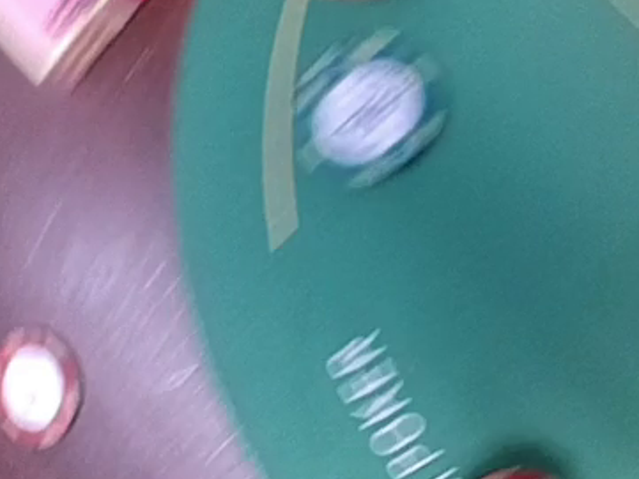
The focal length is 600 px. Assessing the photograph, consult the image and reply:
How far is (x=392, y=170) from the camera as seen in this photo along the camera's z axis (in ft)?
0.604

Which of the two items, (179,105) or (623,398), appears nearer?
(623,398)

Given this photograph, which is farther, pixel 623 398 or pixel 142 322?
pixel 142 322

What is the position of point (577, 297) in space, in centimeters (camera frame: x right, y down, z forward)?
(8.1, 1.9, 17.7)

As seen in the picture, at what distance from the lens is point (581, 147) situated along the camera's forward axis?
178 millimetres

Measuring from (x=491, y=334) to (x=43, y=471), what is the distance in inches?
6.84

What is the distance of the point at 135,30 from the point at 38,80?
44mm

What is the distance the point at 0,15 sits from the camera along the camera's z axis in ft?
0.593

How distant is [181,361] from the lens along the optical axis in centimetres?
19.7

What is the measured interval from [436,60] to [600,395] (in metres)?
0.122

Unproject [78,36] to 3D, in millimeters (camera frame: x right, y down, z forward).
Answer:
(-83, -68, 185)

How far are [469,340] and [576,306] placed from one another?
36 millimetres

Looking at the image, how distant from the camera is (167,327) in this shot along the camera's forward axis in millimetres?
198

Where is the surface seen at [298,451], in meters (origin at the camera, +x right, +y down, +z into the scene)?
(-0.008, 0.069, 0.189)

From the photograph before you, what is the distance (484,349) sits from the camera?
7.12 inches

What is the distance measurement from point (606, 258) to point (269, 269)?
0.354 feet

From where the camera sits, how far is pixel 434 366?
0.183 metres

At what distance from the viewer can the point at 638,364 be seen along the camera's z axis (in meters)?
0.173

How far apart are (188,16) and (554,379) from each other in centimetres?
17.5

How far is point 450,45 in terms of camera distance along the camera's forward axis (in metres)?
0.184
